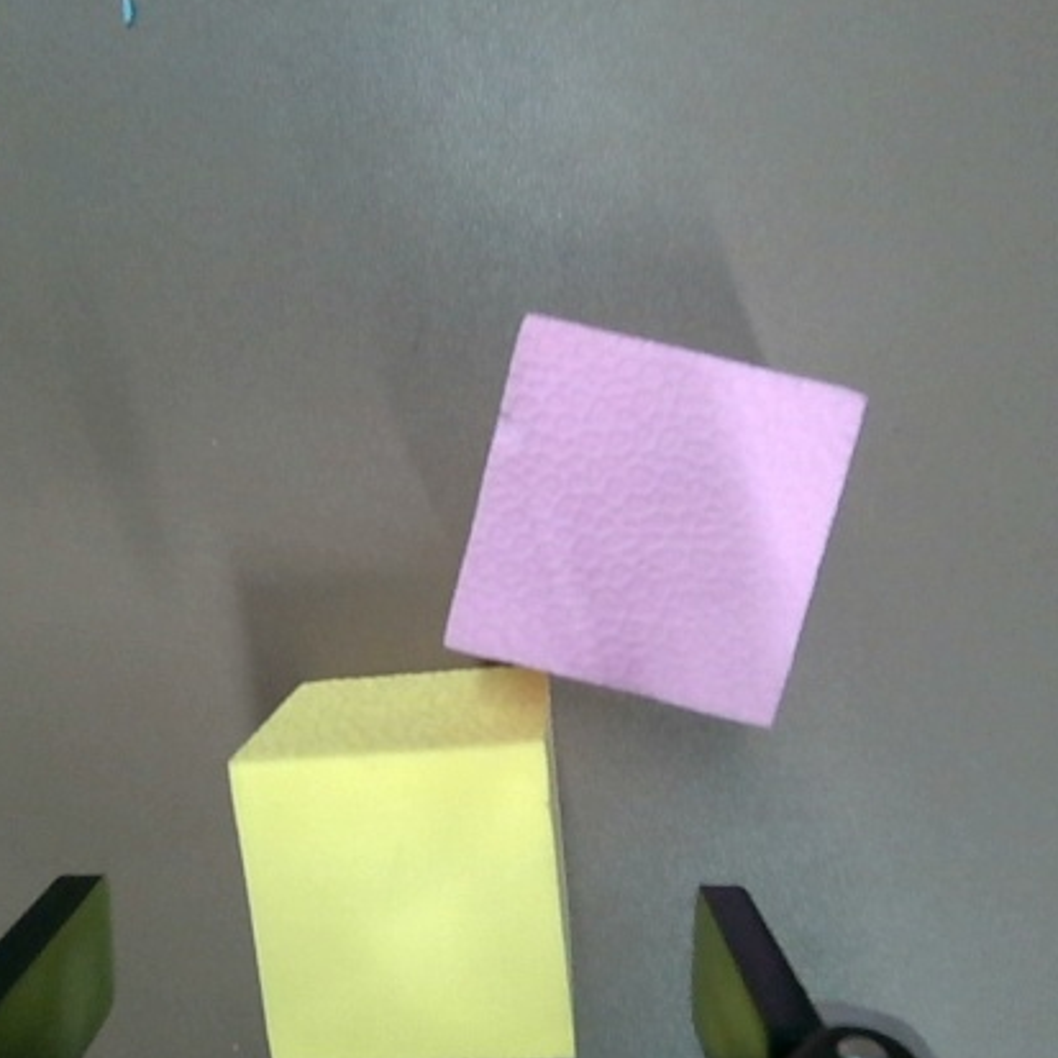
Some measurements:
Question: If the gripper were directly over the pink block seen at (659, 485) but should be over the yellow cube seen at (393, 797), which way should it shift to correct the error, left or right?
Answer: left

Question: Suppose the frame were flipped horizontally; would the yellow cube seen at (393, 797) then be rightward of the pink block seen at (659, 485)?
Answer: yes

